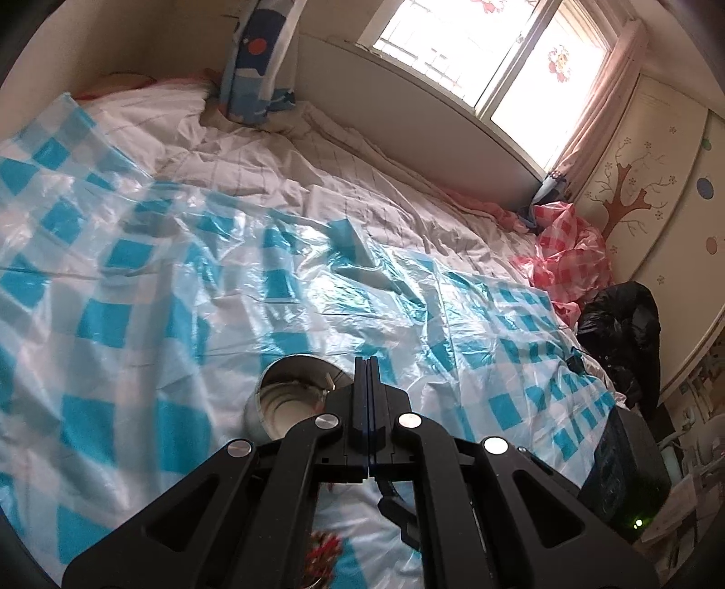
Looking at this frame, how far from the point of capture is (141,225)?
0.941 feet

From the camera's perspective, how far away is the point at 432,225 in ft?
2.564

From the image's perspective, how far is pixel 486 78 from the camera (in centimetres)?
99.6

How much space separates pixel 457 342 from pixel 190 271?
400 mm

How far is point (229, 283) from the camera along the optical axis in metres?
0.316

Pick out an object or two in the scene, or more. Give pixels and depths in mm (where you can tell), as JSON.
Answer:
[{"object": "black bag", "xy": [625, 326]}, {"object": "tin", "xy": [290, 403], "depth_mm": 243}]

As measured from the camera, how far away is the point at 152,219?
0.983 ft

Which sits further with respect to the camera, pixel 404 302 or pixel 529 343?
pixel 529 343

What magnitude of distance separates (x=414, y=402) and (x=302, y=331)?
0.156 metres

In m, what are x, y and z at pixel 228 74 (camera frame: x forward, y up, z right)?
(0.527, 0.614, -0.369)

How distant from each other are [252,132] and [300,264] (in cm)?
55.4

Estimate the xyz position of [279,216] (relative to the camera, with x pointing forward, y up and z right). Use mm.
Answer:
(474, 141, -146)

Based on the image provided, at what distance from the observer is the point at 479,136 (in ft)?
3.351

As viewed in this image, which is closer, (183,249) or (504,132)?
(183,249)

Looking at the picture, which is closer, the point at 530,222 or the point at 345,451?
the point at 345,451

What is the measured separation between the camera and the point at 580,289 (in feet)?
3.134

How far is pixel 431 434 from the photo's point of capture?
2.80 inches

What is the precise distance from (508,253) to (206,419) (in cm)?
112.8
